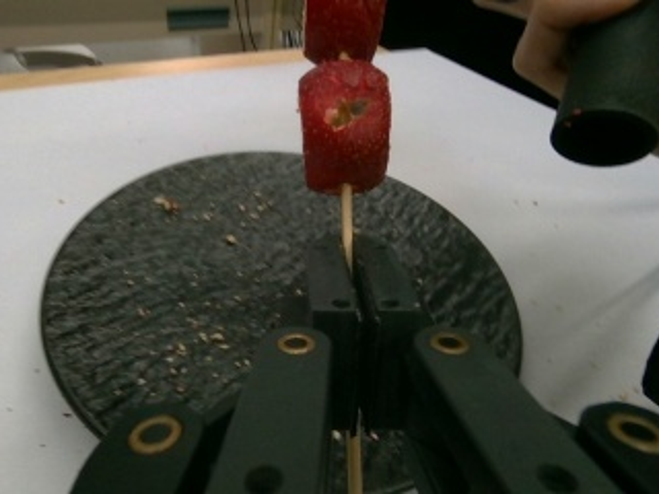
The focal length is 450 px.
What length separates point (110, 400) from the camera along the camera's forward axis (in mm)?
145

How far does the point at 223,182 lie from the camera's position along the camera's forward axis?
0.856 feet

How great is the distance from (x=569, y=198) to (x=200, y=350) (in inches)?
11.60

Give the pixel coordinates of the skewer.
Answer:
[344, 221]

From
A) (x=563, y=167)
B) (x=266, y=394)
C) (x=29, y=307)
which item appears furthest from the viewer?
(x=563, y=167)

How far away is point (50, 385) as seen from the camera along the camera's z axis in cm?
16.6

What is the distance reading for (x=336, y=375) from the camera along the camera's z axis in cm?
7.9

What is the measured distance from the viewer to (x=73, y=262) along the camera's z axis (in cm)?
18.8

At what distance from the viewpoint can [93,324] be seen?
0.170 metres

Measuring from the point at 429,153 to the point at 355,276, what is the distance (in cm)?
29.5

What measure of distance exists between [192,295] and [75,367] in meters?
0.060

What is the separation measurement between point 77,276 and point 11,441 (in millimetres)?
66

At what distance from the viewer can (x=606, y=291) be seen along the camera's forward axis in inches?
10.45

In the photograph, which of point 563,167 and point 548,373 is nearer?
point 548,373

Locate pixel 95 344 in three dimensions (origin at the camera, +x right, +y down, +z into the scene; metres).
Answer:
(-0.088, 0.037, 0.163)

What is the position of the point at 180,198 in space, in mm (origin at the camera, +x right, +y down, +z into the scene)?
(-83, -27, 243)

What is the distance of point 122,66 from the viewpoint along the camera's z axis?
0.457 m

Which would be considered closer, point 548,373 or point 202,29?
point 548,373
